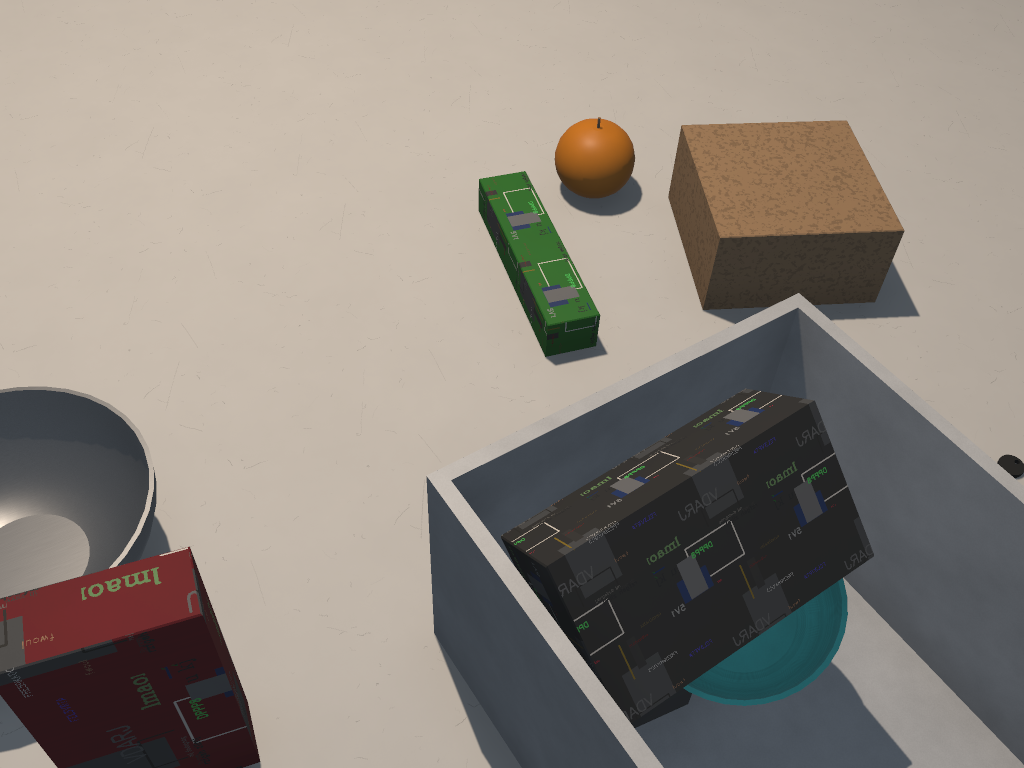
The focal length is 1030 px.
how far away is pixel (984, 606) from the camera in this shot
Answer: 58.5 centimetres
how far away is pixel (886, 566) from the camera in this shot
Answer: 64.7 centimetres
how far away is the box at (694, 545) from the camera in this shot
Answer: 50.7 centimetres
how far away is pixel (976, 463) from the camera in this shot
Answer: 54.7 centimetres
